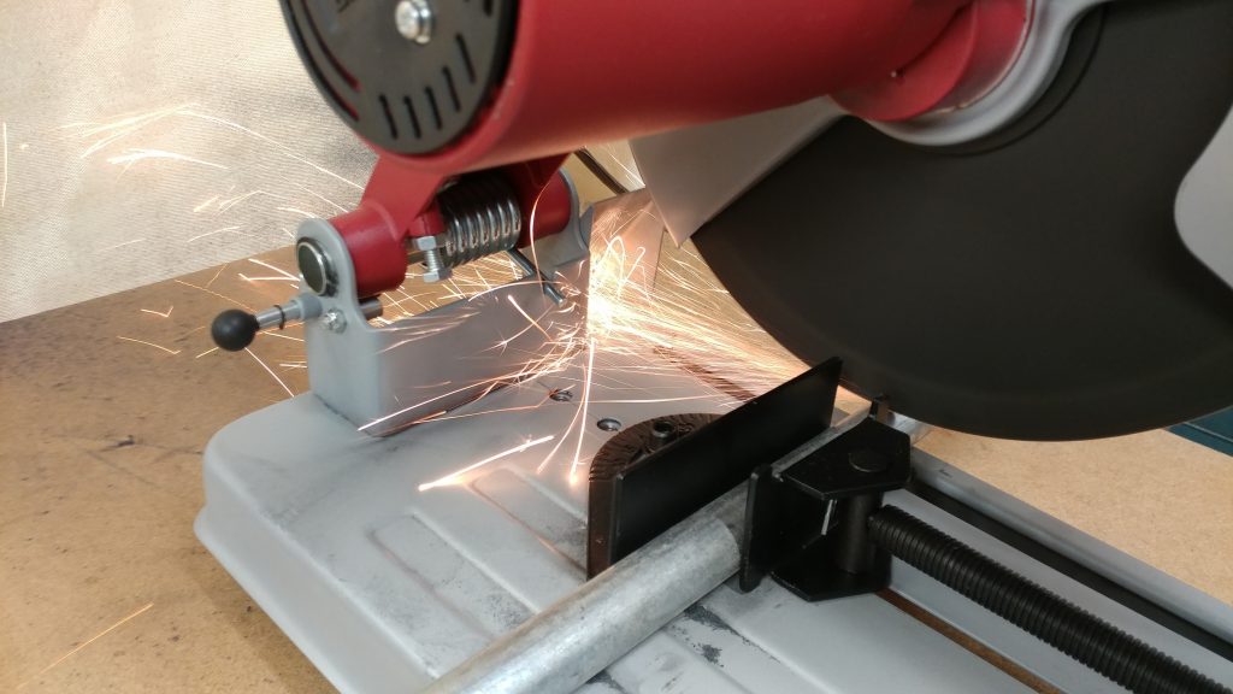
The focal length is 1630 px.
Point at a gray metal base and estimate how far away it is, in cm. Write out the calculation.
Pixel: (511, 552)
Endpoints: (208, 484), (1022, 688)
Size in pixels = √((1022 - 208)² + (688 - 484)²) = 839 px
Physical size ≈ 34.5 cm
Distance from the camera = focal length · physical size / size in pixels = 1630 · 34.5 / 839 = 67.0 cm
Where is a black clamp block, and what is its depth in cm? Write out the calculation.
Pixel: (824, 515)
Endpoints: (750, 589), (892, 429)
Size in pixels = √((892 - 750)² + (589 - 429)²) = 214 px
Physical size ≈ 8.7 cm
Distance from the camera = focal length · physical size / size in pixels = 1630 · 8.7 / 214 = 66.3 cm
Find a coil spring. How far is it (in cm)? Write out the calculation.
Pixel: (478, 218)
Endpoints: (449, 266), (503, 180)
Size in pixels = √((503 - 449)² + (266 - 180)²) = 102 px
Physical size ≈ 4.4 cm
Distance from the camera = focal length · physical size / size in pixels = 1630 · 4.4 / 102 = 70.3 cm
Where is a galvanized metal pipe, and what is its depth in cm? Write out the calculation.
Pixel: (621, 600)
Endpoints: (432, 693), (903, 418)
Size in pixels = √((903 - 432)² + (693 - 418)²) = 545 px
Physical size ≈ 20.4 cm
Distance from the camera = focal length · physical size / size in pixels = 1630 · 20.4 / 545 = 61.0 cm
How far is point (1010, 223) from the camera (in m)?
0.641
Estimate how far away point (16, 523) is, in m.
0.742
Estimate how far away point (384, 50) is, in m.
0.509
